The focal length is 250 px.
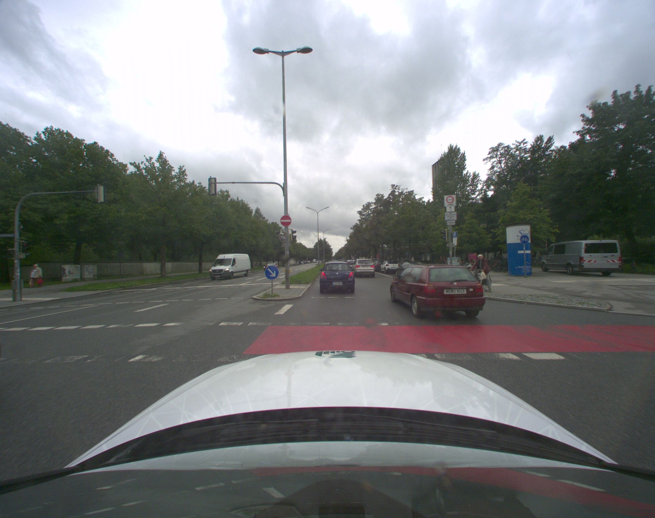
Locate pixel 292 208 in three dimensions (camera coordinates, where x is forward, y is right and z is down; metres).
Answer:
(12.80, -2.05, -2.52)

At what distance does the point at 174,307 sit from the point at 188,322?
3.26 meters

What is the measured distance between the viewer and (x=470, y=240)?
2685 centimetres

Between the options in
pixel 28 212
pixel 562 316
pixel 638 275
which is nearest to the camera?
pixel 562 316

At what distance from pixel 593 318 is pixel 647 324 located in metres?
0.83

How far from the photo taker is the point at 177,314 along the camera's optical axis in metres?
7.28

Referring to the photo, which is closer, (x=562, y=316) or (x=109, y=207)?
(x=562, y=316)

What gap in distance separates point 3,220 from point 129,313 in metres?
22.1

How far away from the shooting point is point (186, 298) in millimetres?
10676

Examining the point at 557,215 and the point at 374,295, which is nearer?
the point at 374,295

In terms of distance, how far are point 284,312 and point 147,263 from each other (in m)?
41.9

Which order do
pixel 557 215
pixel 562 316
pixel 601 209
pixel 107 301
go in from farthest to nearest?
pixel 601 209 → pixel 557 215 → pixel 107 301 → pixel 562 316

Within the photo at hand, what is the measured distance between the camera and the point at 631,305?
25.7 feet

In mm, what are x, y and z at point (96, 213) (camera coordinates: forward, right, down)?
(22292, -21403, -3976)

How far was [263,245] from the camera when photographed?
49011 mm

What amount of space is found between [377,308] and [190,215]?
26.2 metres

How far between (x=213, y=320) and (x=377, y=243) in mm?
35931

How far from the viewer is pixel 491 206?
37657 mm

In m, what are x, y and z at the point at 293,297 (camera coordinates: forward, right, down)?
(9.91, -1.57, 1.57)

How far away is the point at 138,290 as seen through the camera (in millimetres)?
16584

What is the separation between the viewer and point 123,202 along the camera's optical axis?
72.9ft

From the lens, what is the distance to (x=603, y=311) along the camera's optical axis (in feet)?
23.3

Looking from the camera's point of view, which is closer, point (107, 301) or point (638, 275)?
point (107, 301)
